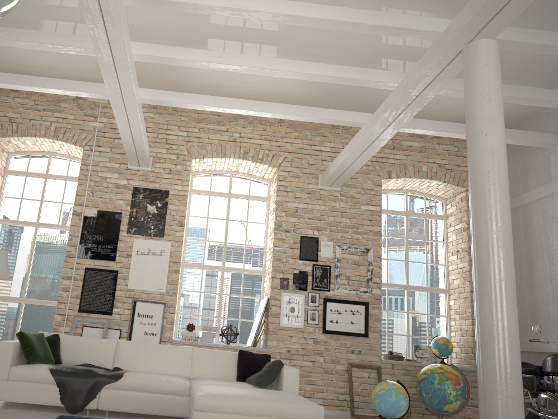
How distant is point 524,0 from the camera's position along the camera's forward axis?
3944 millimetres

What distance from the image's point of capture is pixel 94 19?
13.8 feet

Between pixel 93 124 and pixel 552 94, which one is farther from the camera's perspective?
pixel 93 124

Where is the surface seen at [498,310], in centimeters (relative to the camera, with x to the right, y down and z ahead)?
(133, 62, 325)

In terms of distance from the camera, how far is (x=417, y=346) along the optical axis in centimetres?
871

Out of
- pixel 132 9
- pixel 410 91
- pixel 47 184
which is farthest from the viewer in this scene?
pixel 47 184

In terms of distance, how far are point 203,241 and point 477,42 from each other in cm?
572

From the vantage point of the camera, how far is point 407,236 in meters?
9.20

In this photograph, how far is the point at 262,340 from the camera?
26.7ft

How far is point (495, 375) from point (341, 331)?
4.78m

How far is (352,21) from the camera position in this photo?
5167 mm

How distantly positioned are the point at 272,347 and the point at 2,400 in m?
3.88

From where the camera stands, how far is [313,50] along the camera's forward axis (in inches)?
270

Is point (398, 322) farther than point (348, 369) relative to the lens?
Yes

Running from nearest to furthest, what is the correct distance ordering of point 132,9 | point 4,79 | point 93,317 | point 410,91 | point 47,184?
point 410,91, point 132,9, point 4,79, point 93,317, point 47,184

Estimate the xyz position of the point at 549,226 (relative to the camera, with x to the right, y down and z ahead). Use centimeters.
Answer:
(393, 25, 792)

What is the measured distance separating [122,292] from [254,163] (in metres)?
2.98

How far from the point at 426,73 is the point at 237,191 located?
4544 millimetres

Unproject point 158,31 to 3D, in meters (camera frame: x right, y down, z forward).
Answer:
(-1.60, -2.38, 6.48)

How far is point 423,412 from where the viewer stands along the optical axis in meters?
7.79

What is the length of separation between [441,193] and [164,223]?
4.93 meters

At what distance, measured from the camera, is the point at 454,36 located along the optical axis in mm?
4377

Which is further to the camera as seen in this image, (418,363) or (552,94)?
(418,363)
